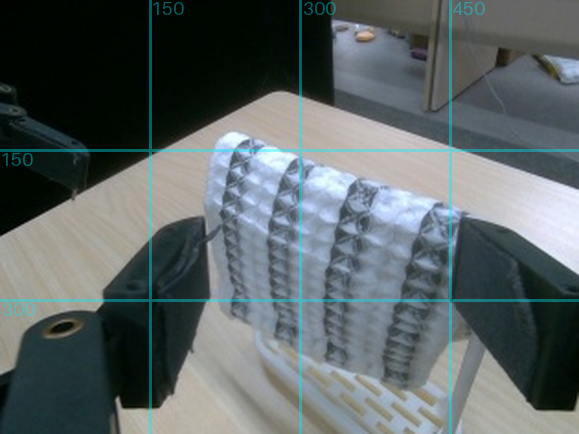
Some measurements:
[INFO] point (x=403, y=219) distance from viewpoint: 150 millimeters
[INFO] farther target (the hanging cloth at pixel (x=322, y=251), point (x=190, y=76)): point (x=190, y=76)
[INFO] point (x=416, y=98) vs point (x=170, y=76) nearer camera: point (x=170, y=76)
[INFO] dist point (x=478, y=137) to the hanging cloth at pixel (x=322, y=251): 1599 millimeters
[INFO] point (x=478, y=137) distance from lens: 1561 millimeters
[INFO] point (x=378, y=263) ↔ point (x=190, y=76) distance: 1295 millimeters
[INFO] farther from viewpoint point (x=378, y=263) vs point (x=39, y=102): point (x=39, y=102)
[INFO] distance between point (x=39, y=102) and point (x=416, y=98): 1508 millimeters
